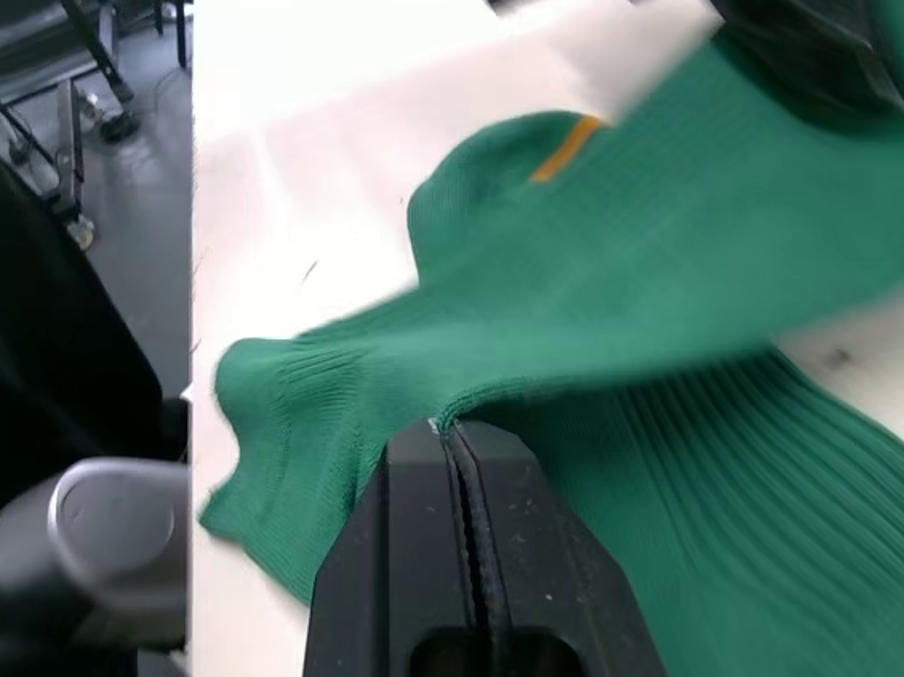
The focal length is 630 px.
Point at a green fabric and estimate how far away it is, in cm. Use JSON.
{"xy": [637, 426], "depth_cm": 13.0}
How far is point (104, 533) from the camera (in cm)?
29.5
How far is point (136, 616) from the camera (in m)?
0.296
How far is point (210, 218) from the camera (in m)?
0.238
